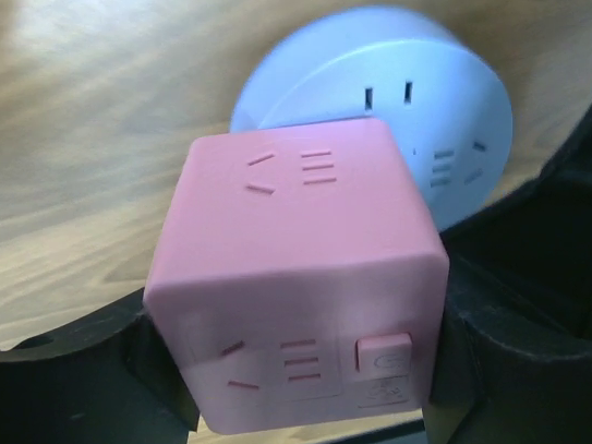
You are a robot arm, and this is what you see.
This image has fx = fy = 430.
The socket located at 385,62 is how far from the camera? Around 132 mm.
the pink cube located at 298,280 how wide The pink cube located at 298,280: about 60 mm.
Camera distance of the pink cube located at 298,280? I'd say 83 mm.
